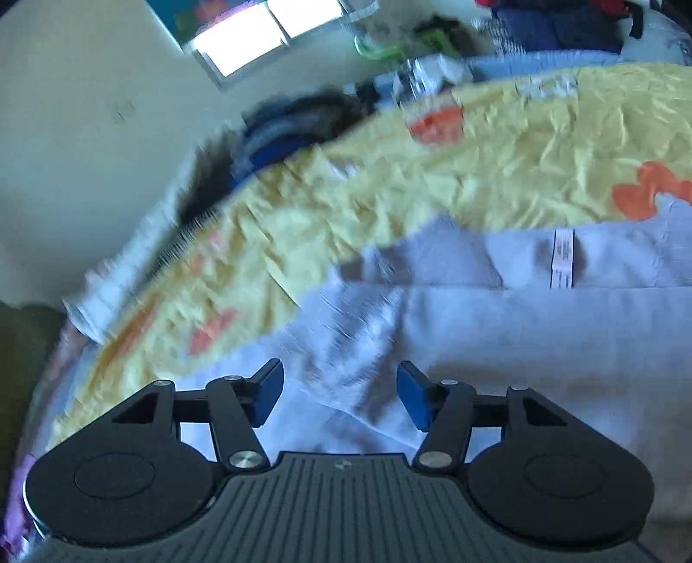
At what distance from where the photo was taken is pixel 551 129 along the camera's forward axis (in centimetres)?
26.0

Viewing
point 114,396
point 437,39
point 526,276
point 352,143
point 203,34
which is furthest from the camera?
point 437,39

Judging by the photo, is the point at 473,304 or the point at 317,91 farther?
the point at 317,91

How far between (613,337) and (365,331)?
0.483 ft

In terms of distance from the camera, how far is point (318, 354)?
20.2cm

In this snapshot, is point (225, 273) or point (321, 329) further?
point (225, 273)

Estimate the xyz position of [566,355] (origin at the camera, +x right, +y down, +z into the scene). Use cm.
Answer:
(11.2, 3.3, 12.9)

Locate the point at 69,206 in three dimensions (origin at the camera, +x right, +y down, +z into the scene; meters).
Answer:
(-1.690, -0.515, 1.421)

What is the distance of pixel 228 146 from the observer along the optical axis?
965mm

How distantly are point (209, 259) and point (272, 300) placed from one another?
0.213m

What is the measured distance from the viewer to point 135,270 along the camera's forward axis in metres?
0.747

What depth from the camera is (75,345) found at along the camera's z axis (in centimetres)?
78.8

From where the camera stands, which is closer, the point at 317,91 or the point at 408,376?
the point at 408,376

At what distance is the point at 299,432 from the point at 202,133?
1.962 meters

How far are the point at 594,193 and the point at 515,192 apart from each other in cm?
6.9

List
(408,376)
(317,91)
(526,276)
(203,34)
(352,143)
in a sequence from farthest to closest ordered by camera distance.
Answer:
(203,34) → (317,91) → (352,143) → (526,276) → (408,376)

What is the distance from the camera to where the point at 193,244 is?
24.43 inches

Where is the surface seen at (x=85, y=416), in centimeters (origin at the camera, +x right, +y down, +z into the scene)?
(-45.8, 22.7, 40.7)

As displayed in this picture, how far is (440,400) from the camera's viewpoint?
0.307ft

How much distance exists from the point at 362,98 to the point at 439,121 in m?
0.607

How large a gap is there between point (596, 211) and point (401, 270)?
155mm

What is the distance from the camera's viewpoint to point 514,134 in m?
0.284

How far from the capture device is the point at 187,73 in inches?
56.50
